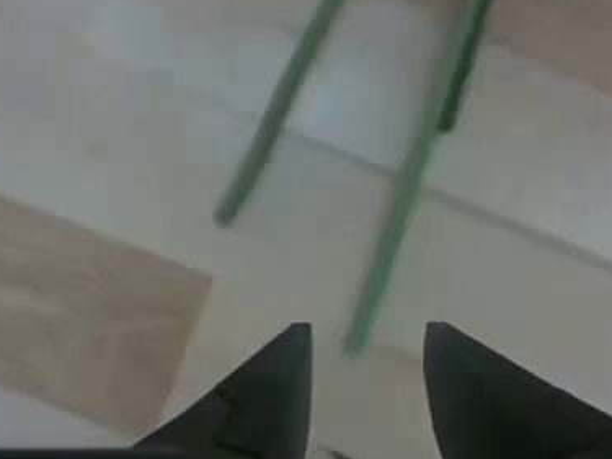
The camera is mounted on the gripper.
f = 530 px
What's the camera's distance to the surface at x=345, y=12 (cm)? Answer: About 14.7 cm from the camera.
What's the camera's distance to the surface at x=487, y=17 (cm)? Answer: About 15.0 cm from the camera.
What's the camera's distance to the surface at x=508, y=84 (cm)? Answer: About 14.9 cm from the camera.
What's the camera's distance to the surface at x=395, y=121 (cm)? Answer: About 14.7 cm from the camera.
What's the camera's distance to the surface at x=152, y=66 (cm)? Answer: About 14.3 cm from the camera.
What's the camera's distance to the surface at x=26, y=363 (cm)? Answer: About 13.8 cm from the camera.
